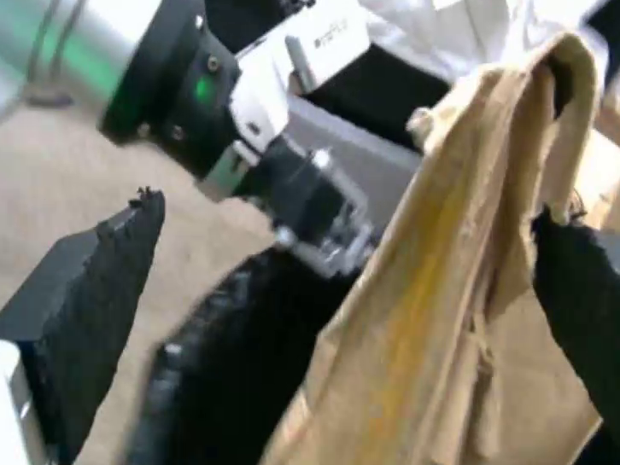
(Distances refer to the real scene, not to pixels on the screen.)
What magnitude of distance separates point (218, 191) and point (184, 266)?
1.621 feet

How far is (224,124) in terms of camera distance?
18.9 cm

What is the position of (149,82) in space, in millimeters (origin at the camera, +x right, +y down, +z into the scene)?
(-67, -47, 172)

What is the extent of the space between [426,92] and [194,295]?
572 millimetres

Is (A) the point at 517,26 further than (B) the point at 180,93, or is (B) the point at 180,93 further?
(A) the point at 517,26

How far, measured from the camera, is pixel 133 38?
16.6 cm

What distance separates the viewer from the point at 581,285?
0.097 m

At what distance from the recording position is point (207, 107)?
18.5cm

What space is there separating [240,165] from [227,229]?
594 millimetres

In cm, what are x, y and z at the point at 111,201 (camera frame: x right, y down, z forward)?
(-32.7, -3.8, 68.0)

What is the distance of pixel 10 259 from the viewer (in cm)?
54.0

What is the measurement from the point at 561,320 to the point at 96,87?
17.8 cm

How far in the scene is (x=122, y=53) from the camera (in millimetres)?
167

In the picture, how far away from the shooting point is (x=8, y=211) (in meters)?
0.582

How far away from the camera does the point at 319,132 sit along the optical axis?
826 millimetres

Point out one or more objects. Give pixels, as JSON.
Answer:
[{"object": "crumpled brown paper", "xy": [481, 310]}]

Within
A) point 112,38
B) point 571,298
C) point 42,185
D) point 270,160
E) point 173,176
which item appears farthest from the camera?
point 173,176

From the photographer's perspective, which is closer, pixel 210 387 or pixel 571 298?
pixel 571 298
